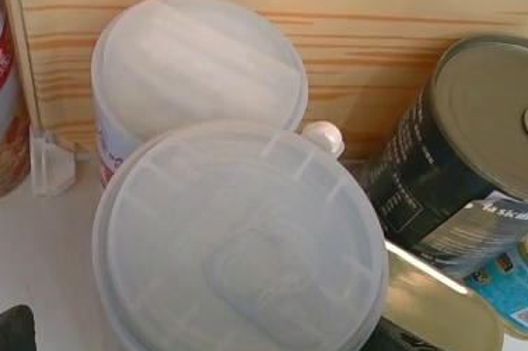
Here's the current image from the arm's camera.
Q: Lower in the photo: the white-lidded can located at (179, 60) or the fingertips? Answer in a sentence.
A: The fingertips are lower in the photo.
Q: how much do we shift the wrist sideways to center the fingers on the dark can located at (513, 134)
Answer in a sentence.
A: The side-to-side move that centers the gripper on the dark can located at (513, 134) is 11.6 cm to the right.
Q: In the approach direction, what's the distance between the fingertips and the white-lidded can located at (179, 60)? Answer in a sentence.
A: Projected onto the approach axis, the distance from the fingertips to the white-lidded can located at (179, 60) comes to 6.7 cm.
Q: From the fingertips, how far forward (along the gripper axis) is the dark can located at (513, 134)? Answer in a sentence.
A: To be level with the dark can located at (513, 134), the gripper must still advance 7.4 cm.
